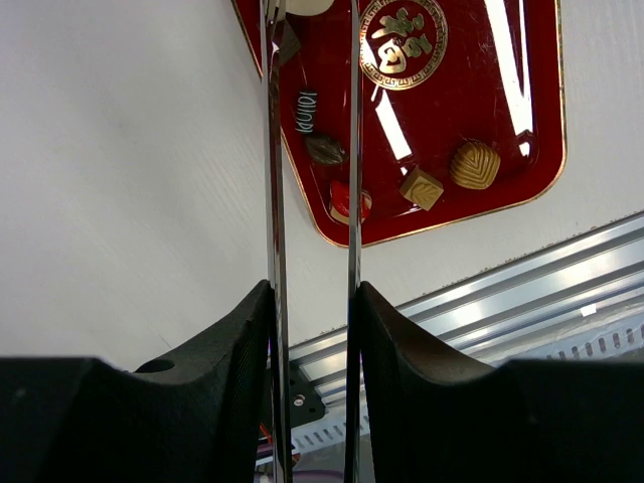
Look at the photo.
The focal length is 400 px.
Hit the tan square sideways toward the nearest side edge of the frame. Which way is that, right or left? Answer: Right
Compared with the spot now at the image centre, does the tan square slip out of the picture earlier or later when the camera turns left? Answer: Earlier
